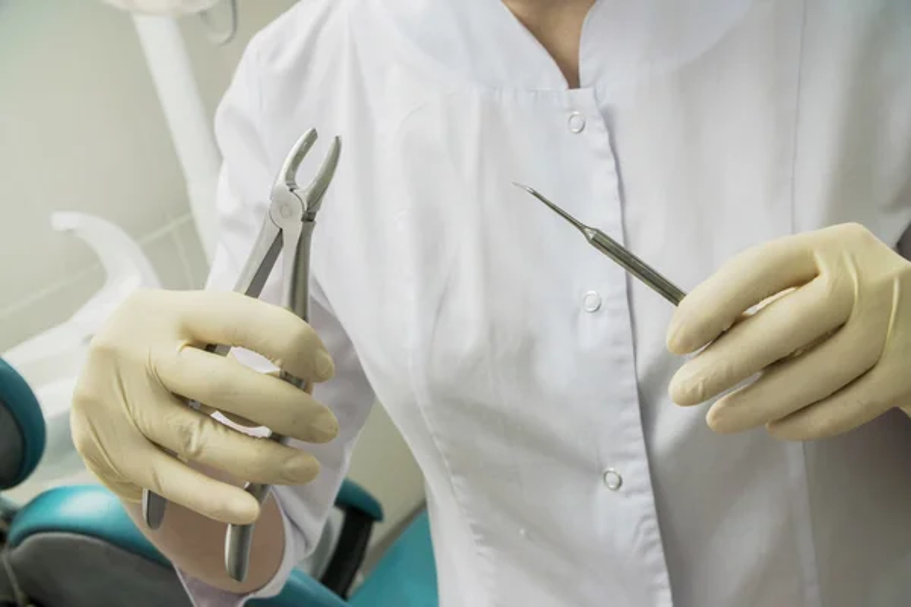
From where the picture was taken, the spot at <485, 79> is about 21.1 in away.
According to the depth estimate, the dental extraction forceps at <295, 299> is 19.9 in from the camera.
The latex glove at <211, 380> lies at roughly 19.9 in from the camera.
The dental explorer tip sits 18.1 in from the camera.
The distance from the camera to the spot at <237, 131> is 23.3 in.
